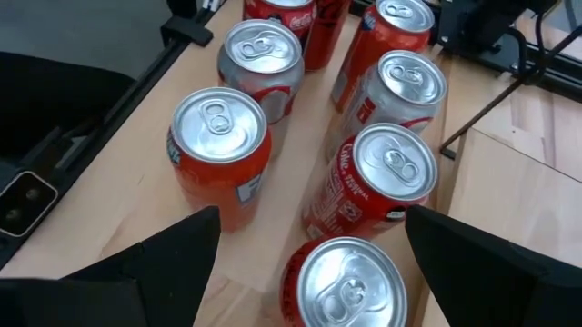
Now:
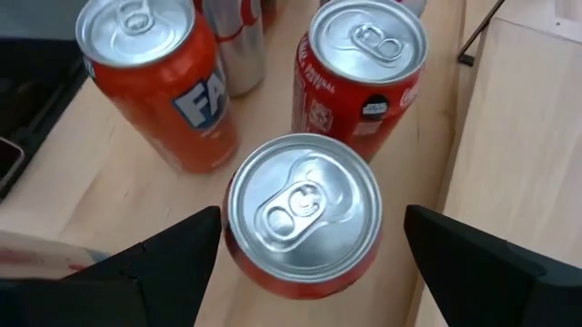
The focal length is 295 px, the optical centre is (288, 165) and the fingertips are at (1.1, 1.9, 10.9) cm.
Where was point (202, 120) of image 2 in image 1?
[248, 197]
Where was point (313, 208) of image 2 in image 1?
[358, 300]
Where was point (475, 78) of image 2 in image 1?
[456, 173]
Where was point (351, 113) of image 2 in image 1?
[377, 215]
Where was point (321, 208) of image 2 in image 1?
[363, 301]
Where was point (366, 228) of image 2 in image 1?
[394, 320]
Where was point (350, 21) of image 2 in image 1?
[382, 144]
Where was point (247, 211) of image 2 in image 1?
[310, 294]
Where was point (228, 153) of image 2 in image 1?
[251, 216]
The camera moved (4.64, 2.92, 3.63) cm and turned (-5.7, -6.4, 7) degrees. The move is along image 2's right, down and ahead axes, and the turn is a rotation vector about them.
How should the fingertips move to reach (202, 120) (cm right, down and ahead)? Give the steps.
Same point in image 1: (248, 197)
Lens distortion: small
Without the rotation = (248, 197) rotated by (5.7, 6.4, -7) degrees = (284, 170)
Disparity in x = 284 - 202 = 82 px
Pixels from centre = 284 - 288 = -4 px
Depth = (focal length · move right - pixels from centre · move ahead) / disparity = (295 · 4.64 - (-4) · 3.63) / 82 = (1368.8 - (-14.52)) / 82 = 1383.32 / 82 = 16.9 cm
Right of the camera = (x - centre x) · depth / focal length = (202 - 288) · 16.9 / 295 = -4.9 cm
Down from the camera = (y - centre y) · depth / focal length = (120 - 165) · 16.9 / 295 = -2.6 cm
Offset = (right, down, depth) - fingertips = (-4.9, -2.6, 16.9) - (1.1, 1.9, 10.9) = (-6.0, -4.5, 6.0) cm
Is that point where the fingertips would close? no
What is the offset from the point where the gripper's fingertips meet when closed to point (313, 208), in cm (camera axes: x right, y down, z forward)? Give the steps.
Same point in image 1: (358, 300)
Lens distortion: small
Without the rotation = (358, 300) rotated by (5.7, 6.4, -7) degrees = (405, 259)
Disparity in x = 405 - 313 = 92 px
Pixels from centre = 405 - 288 = 117 px
Depth = (focal length · move right - pixels from centre · move ahead) / disparity = (295 · 4.64 - 117 · 3.63) / 92 = (1368.8 - 424.71) / 92 = 944.09 / 92 = 10.3 cm
Right of the camera = (x - centre x) · depth / focal length = (313 - 288) · 10.3 / 295 = 0.9 cm
Down from the camera = (y - centre y) · depth / focal length = (208 - 165) · 10.3 / 295 = 1.5 cm
Offset = (right, down, depth) - fingertips = (0.9, 1.5, 10.3) - (1.1, 1.9, 10.9) = (-0.2, -0.4, -0.6) cm
Is that point where the fingertips would close? yes
